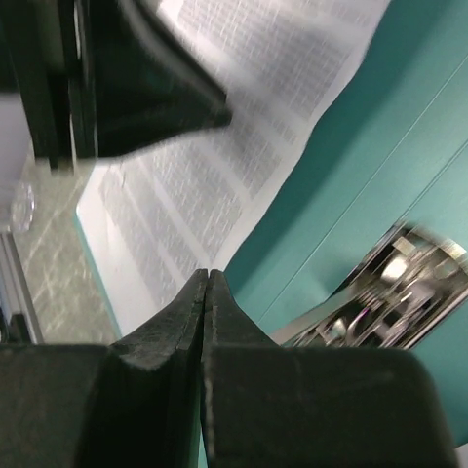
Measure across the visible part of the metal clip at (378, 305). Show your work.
True span: about 3.5 cm
Edges: (350, 274), (413, 344)
Apparent span = sqrt((413 - 350)^2 + (344 - 274)^2) = 94 px
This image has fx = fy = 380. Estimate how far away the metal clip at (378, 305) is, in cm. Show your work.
Distance from the camera = focal length * true span / apparent span = 380 * 3.5 / 94 = 14.1 cm
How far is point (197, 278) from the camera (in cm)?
13.2
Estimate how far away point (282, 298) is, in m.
0.185
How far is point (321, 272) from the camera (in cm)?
17.1
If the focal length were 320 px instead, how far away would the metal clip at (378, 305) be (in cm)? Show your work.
Distance from the camera = focal length * true span / apparent span = 320 * 3.5 / 94 = 11.9 cm
